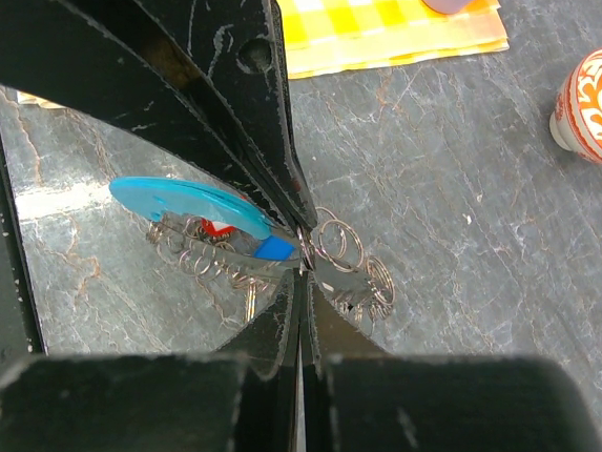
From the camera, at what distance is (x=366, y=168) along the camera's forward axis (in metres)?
0.353

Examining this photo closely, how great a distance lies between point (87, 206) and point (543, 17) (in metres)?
0.496

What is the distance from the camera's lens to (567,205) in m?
0.410

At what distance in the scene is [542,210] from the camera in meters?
0.400

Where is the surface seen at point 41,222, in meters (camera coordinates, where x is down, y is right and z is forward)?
(-0.003, -0.176, 0.278)

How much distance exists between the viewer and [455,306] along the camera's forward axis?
35.6 cm

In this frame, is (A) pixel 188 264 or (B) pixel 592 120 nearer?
(A) pixel 188 264

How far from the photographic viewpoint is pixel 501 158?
0.396 m

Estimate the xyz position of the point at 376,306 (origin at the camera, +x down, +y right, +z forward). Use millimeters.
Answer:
(65, 61, 332)

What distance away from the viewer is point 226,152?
0.351 feet

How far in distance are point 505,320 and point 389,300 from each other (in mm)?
120

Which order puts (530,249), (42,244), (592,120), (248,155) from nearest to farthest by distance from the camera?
1. (248,155)
2. (42,244)
3. (530,249)
4. (592,120)

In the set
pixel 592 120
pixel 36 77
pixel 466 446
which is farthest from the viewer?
pixel 592 120

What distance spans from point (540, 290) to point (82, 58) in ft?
1.382

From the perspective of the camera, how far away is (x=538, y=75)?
1.404 feet

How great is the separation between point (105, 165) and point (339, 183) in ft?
0.589

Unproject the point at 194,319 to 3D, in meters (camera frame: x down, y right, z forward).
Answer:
(0.067, -0.076, 0.296)

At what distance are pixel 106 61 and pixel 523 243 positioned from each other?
0.404 m

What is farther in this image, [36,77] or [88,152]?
[88,152]

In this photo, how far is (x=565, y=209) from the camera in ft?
1.342

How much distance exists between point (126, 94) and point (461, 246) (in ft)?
1.120

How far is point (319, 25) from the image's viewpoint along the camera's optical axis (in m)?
0.356
